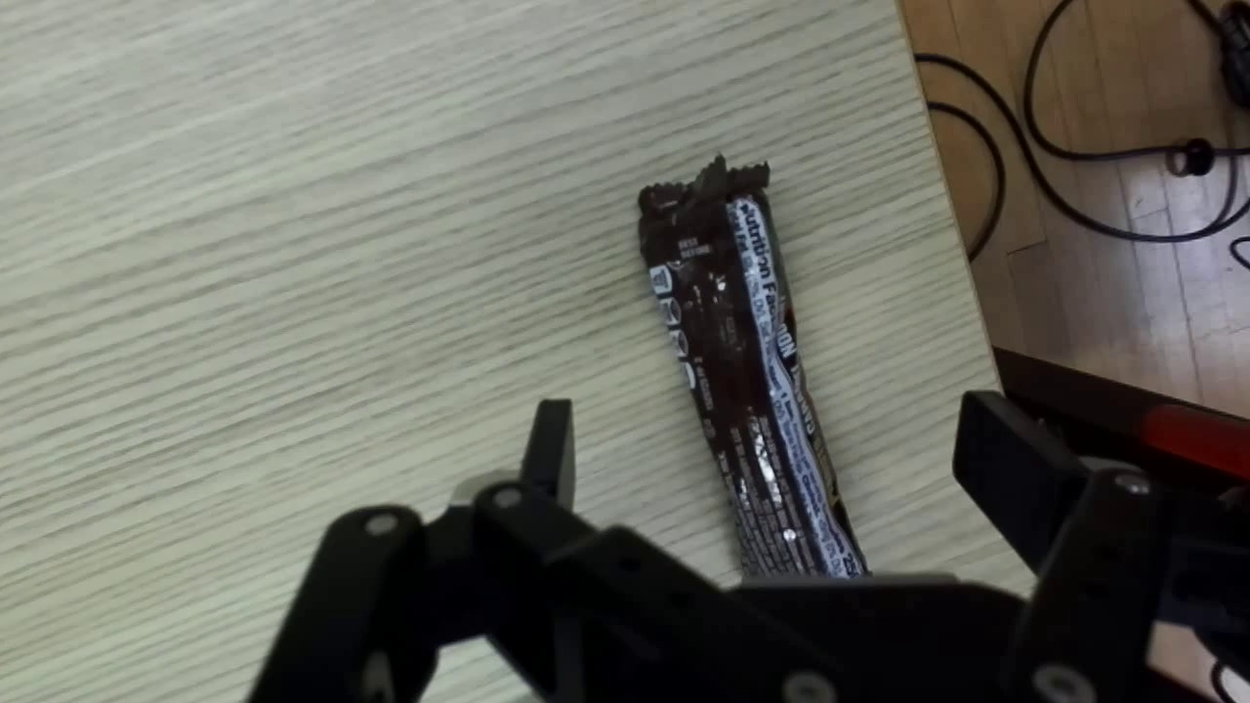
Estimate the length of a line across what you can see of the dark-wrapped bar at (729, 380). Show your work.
Actual size ~ 2.9 cm
Endpoints: (689, 390), (801, 363)
Size in pixels = sqrt((801 - 689)**2 + (390 - 363)**2) = 115 px
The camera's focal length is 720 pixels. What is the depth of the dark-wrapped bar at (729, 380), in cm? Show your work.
Distance = focal length * actual size / size in pixels = 720 * 2.9 / 115 = 18.2 cm
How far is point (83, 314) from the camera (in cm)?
18.3
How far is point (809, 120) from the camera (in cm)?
19.4
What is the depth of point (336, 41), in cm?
17.9
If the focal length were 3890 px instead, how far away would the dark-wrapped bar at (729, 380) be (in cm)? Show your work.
Distance = focal length * actual size / size in pixels = 3890 * 2.9 / 115 = 98.1 cm
